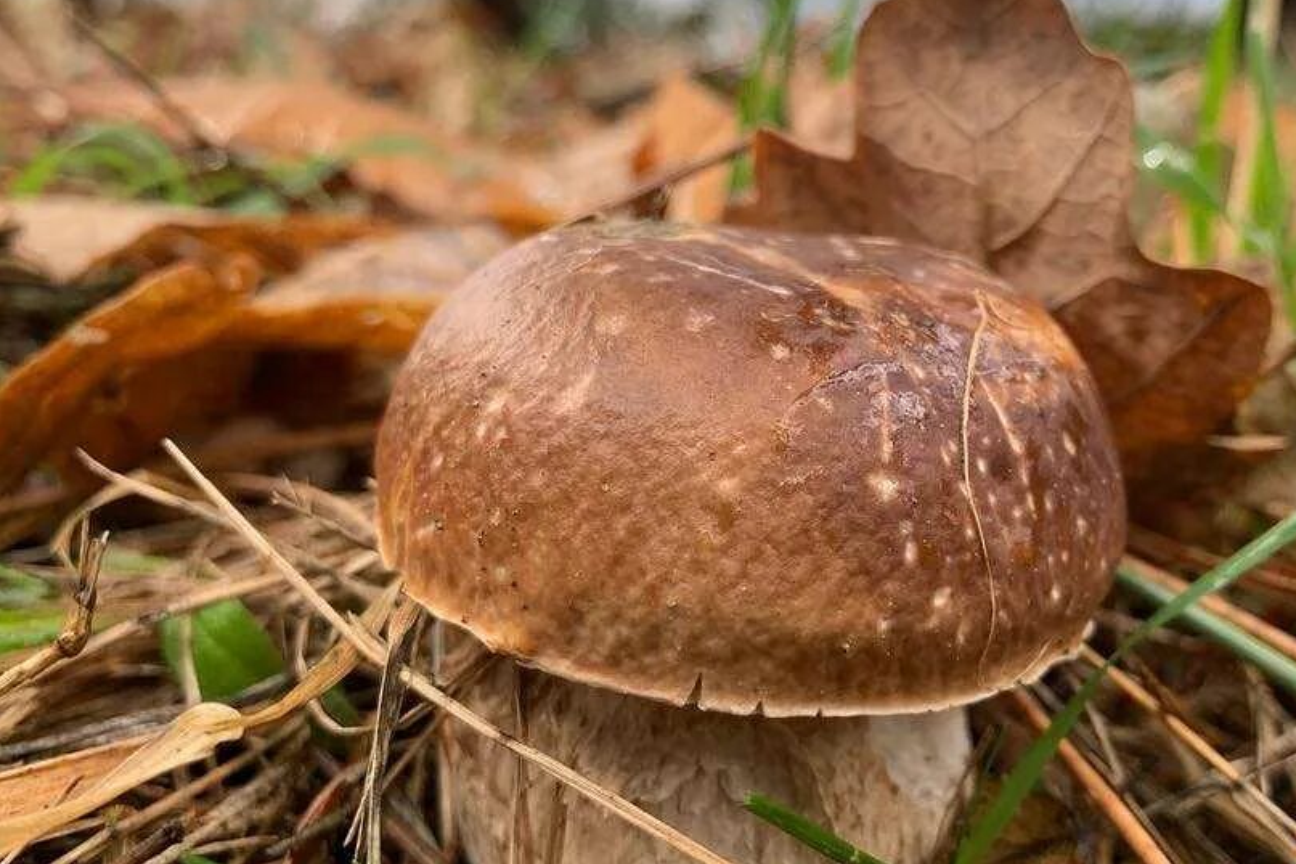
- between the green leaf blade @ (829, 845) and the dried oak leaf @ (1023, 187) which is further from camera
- the dried oak leaf
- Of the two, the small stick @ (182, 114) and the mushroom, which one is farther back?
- the small stick
